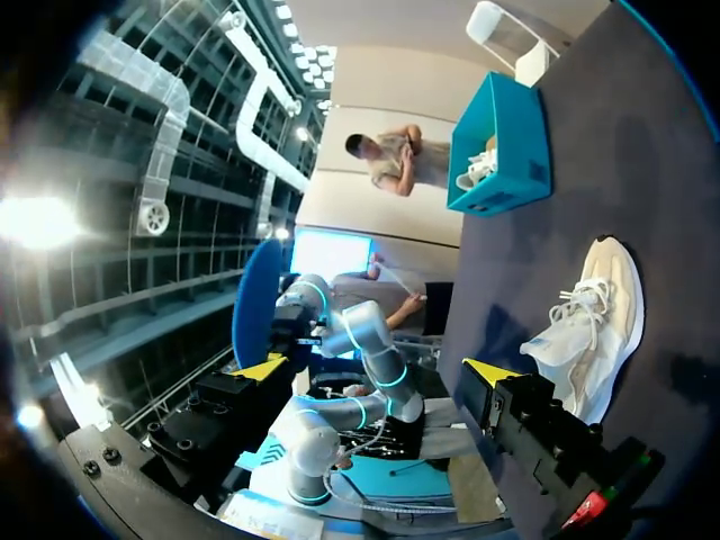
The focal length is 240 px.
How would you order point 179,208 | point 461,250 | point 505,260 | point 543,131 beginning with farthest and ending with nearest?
point 179,208
point 461,250
point 505,260
point 543,131

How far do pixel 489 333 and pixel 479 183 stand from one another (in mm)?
401

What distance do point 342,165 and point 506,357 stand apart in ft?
7.201

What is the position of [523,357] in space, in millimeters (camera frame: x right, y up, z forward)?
(317, -172, 416)

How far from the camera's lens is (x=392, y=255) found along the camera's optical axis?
2.034 meters

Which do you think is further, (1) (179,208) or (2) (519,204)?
(1) (179,208)

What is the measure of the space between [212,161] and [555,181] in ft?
17.053

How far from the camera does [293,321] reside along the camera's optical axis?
0.367 m

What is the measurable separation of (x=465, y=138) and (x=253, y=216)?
581.6 cm

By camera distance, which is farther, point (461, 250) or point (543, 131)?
point (461, 250)

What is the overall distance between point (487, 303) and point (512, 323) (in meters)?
0.157

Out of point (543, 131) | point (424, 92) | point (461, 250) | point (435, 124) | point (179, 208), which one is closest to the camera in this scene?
point (543, 131)

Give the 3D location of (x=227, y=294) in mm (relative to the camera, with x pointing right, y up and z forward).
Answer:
(-3685, -432, 5060)

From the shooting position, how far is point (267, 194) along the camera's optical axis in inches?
202.62

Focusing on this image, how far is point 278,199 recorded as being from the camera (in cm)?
592.0

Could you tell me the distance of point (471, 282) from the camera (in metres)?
0.791

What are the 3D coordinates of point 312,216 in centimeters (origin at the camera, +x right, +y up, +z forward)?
(-56.7, 53.5, 200.6)

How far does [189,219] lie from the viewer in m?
3.477

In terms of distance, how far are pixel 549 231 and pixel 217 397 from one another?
53.7cm

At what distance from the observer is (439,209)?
2.103 meters

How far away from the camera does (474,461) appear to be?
147.6 centimetres

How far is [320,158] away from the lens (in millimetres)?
2138

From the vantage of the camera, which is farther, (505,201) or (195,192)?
(195,192)
